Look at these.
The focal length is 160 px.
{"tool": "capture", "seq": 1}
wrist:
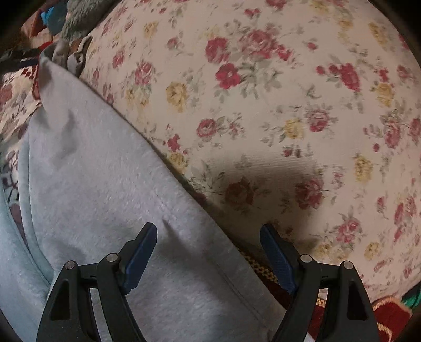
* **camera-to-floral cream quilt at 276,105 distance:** 10 cm
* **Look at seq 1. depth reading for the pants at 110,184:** 16 cm
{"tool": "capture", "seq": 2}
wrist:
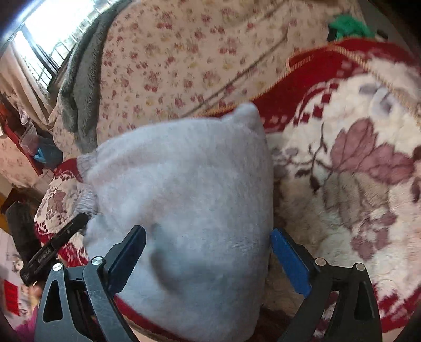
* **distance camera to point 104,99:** 49 cm
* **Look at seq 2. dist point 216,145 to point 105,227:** 15 cm
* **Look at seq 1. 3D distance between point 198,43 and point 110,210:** 19 cm
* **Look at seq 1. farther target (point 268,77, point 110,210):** point 110,210
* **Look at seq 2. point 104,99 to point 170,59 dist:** 33 cm
